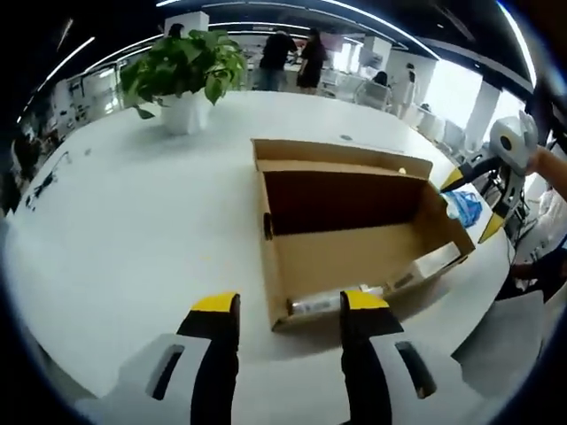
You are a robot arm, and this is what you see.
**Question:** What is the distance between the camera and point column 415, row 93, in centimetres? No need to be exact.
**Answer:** roughly 255 centimetres

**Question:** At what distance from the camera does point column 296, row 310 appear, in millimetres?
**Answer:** roughly 160 millimetres

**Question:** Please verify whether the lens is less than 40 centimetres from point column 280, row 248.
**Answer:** yep

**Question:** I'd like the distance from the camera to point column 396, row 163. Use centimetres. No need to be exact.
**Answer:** roughly 35 centimetres

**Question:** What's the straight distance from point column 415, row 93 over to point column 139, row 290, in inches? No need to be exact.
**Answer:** roughly 171 inches

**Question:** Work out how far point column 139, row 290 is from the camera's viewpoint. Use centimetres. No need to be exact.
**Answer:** roughly 16 centimetres

